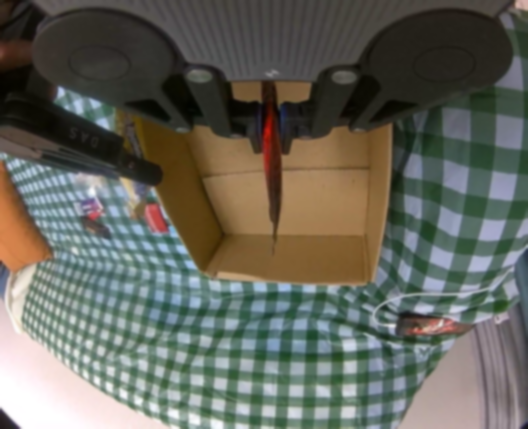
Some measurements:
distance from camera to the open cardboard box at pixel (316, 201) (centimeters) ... 38.6
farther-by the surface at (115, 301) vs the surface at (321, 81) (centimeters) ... 56.8
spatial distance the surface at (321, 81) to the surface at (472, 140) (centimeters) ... 22.0
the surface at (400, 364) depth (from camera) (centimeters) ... 41.6
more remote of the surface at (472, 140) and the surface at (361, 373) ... surface at (361, 373)
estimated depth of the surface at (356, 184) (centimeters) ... 34.8
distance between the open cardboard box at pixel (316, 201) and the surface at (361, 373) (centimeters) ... 41.1
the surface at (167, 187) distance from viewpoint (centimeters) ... 32.3
